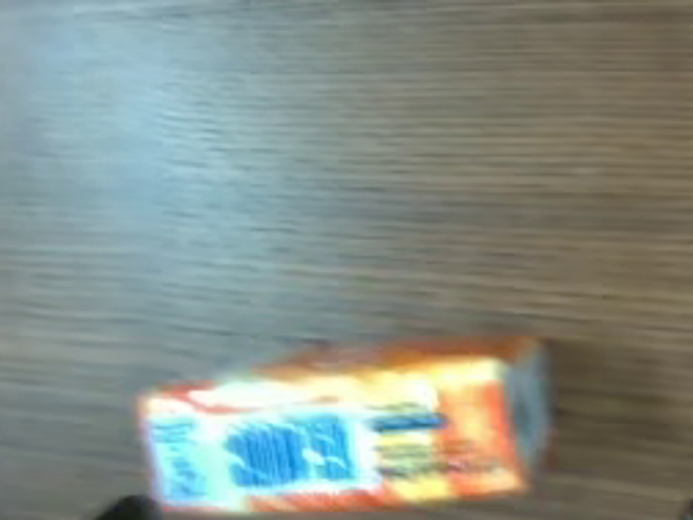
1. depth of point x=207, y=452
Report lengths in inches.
6.8 in
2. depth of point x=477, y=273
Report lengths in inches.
8.2 in
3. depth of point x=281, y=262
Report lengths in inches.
8.8 in
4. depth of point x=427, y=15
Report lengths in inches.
8.3 in
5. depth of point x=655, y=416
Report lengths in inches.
7.7 in
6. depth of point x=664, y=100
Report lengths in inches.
7.6 in
